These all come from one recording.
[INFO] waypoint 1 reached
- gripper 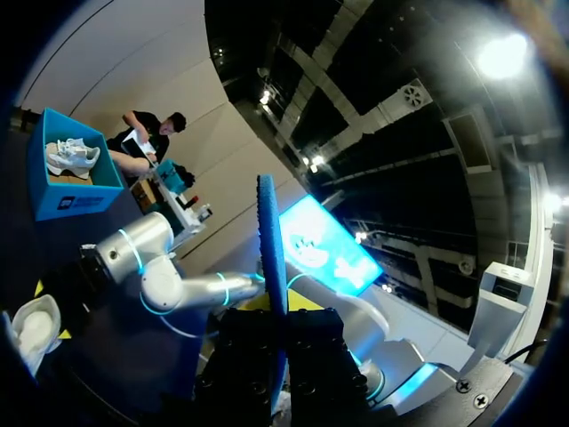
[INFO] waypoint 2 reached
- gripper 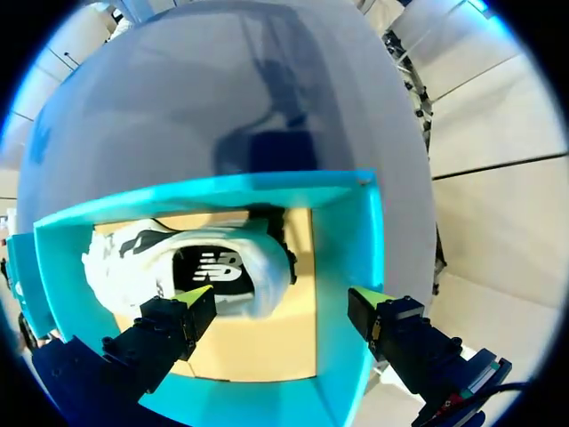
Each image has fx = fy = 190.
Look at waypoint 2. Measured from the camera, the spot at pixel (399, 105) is 0.25 meters away.
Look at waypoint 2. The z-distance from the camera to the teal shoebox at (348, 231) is 0.13 meters.
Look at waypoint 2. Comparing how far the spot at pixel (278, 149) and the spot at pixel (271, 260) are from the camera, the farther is the spot at pixel (278, 149).
